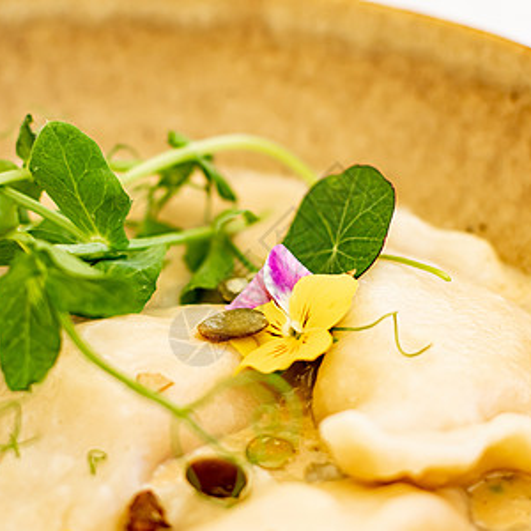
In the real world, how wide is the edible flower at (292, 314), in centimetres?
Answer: 2.0 centimetres
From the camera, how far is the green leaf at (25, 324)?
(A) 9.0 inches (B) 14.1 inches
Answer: A
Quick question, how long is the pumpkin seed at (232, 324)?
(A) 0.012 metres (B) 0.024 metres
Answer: A
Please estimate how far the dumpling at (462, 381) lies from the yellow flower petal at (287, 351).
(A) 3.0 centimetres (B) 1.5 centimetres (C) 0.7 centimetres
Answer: A
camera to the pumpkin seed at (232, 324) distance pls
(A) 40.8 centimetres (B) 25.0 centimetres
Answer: B
